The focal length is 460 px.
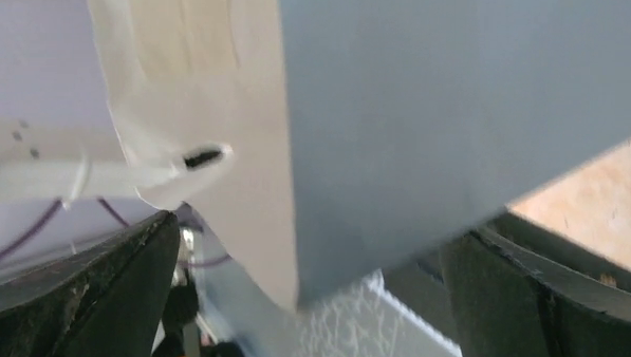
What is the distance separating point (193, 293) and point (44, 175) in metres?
0.67

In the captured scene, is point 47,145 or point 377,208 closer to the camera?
point 377,208

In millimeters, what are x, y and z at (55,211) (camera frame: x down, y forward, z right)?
(55, 769, -436)

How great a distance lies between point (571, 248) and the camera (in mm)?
320

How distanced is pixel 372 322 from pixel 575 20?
0.44m

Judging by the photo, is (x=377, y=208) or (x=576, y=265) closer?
(x=377, y=208)

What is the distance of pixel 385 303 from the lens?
49.0 centimetres

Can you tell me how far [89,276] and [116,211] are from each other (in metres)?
0.81

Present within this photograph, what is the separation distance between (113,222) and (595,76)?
0.84 metres

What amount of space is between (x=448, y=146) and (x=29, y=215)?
0.82 m

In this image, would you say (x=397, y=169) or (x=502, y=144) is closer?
(x=397, y=169)

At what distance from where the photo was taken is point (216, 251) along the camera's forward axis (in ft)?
2.79

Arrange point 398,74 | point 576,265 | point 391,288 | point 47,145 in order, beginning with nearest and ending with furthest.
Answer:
point 398,74 < point 576,265 < point 47,145 < point 391,288

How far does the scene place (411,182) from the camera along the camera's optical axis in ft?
0.33

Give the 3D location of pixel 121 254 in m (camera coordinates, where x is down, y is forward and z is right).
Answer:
(0.017, 0.105, -0.044)

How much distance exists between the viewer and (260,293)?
0.74 m

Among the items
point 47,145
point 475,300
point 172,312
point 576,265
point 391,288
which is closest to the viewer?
point 475,300

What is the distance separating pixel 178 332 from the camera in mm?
988

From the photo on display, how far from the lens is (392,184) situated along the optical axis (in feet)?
0.32

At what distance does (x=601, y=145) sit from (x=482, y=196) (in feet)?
0.23

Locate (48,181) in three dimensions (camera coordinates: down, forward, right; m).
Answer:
(0.002, 0.380, -0.222)

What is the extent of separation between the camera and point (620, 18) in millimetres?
144

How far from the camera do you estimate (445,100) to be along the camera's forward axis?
10.1 cm
